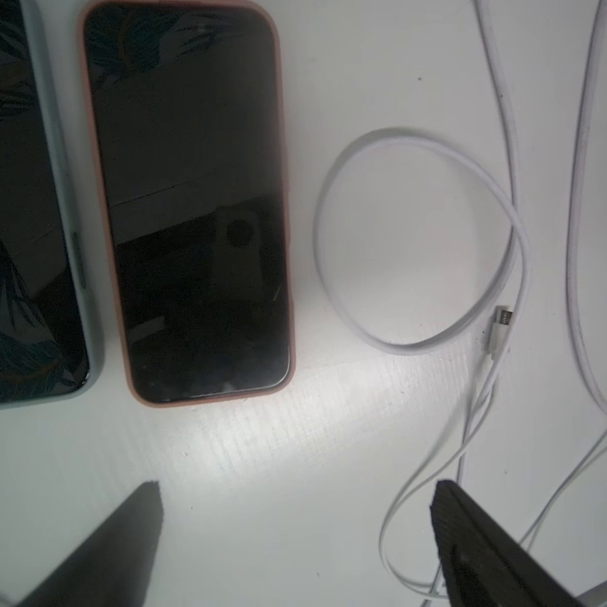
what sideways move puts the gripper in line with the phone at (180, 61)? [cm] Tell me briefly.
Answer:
That's 4.4 centimetres to the left.
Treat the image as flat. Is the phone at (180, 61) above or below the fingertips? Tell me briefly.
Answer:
In the image, the phone at (180, 61) is above the fingertips.
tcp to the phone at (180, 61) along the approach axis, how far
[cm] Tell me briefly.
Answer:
About 9.0 centimetres.
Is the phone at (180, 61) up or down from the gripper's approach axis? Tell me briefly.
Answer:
Move up.
